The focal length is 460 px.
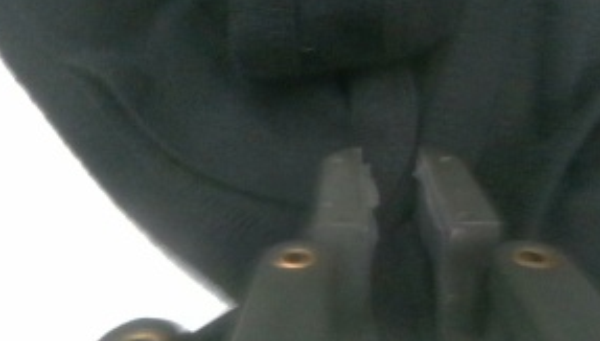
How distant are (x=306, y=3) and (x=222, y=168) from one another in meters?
0.045

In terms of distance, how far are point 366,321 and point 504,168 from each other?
5.7 cm

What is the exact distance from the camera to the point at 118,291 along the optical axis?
13.9cm

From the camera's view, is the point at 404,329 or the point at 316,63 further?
the point at 316,63

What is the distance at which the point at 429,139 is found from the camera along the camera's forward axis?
0.109m

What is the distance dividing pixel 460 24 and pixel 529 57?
0.064 feet

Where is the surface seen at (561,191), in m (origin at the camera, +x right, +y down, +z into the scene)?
(0.063, 0.005, 0.104)

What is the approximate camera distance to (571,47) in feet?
0.355

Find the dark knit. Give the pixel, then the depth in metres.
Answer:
(383, 118), 0.108 metres

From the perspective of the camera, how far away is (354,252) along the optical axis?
0.077 metres

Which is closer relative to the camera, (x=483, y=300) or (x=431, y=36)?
(x=483, y=300)

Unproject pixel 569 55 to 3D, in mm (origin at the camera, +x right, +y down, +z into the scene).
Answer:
(69, -29, 108)

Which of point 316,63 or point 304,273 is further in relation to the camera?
point 316,63

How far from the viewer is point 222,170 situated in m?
0.117

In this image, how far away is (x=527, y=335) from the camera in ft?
0.193

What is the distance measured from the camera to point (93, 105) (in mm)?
124

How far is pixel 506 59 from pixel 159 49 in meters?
0.093

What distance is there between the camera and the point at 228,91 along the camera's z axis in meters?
0.125
